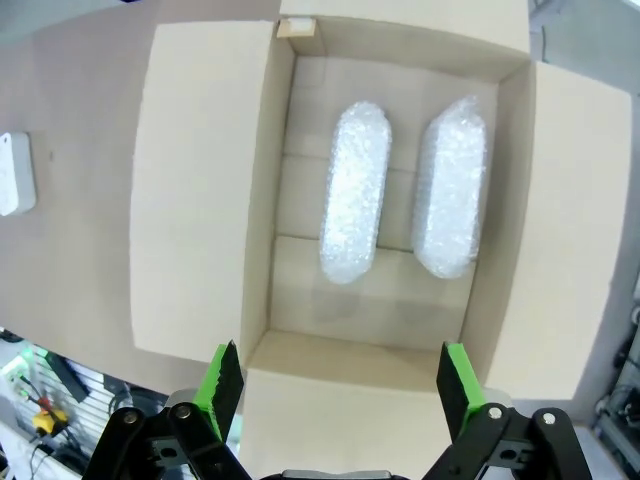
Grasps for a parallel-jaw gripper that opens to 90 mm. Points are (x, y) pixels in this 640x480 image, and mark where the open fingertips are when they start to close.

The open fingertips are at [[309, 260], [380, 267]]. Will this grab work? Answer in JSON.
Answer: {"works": false, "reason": "off_balance"}

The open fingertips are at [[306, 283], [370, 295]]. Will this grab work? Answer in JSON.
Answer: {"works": false, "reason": "slips"}

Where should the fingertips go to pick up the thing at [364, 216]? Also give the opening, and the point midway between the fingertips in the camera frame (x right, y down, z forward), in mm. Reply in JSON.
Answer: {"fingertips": [[319, 188], [391, 198]], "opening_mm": 75, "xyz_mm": [35, -58, 365]}

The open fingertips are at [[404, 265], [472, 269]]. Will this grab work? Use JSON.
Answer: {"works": false, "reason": "off_balance"}

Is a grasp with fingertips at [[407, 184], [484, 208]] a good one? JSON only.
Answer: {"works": true}

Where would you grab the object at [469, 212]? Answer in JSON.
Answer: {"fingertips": [[413, 178], [483, 187]]}

